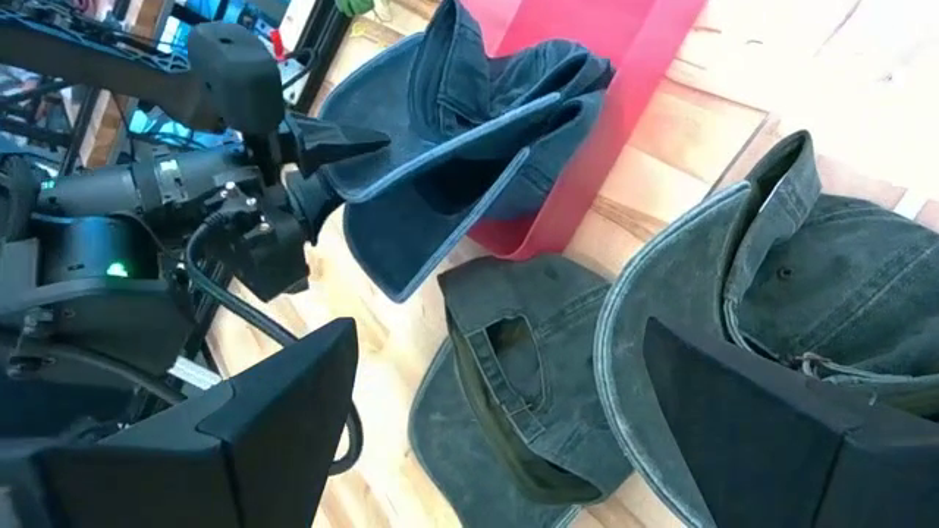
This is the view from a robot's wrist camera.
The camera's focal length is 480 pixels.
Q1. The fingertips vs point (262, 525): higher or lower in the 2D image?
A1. higher

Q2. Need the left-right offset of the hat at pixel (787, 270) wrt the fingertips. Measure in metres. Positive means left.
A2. -0.170

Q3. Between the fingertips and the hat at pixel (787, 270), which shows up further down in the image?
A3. the fingertips

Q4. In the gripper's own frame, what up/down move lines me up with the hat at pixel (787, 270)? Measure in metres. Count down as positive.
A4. 0.041

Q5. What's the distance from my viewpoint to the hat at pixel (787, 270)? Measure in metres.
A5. 0.267

